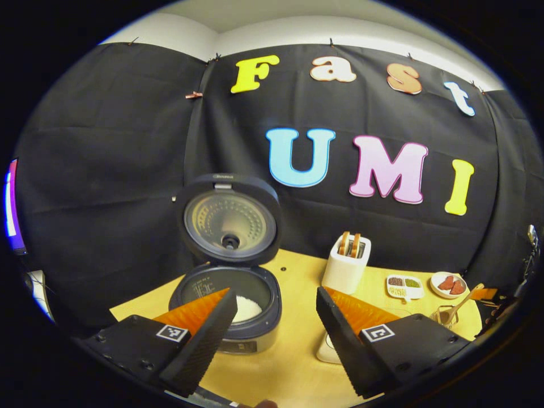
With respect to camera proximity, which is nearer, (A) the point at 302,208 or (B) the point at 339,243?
(B) the point at 339,243

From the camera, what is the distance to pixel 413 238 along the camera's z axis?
0.64 meters

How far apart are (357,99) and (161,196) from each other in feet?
3.84

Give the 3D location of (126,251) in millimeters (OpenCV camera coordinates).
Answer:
(-745, 269, 671)

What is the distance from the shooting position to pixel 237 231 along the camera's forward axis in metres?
0.40

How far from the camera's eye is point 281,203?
0.89 metres

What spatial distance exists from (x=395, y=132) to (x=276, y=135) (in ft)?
1.92

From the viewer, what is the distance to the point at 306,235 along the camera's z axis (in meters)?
0.86

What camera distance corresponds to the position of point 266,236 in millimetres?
395

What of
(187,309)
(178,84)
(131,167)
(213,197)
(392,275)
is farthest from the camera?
(178,84)

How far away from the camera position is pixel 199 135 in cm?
101.0

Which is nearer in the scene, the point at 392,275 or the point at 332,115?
the point at 392,275

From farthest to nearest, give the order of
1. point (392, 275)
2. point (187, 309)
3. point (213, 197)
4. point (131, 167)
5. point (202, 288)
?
point (131, 167) > point (392, 275) > point (202, 288) > point (213, 197) > point (187, 309)

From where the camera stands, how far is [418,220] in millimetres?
622

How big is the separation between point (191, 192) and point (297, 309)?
0.46m

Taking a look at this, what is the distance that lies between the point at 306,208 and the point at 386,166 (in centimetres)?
43.5

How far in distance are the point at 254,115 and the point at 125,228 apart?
37.60 inches

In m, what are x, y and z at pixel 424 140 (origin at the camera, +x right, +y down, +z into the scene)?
(0.687, -0.334, 0.555)

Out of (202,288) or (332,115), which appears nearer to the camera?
(202,288)

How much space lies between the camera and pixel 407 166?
61.9cm

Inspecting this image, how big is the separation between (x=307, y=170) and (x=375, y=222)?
0.42 meters

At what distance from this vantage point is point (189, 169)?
1.02 metres

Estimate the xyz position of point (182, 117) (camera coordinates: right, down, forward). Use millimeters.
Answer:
(-567, -622, 916)
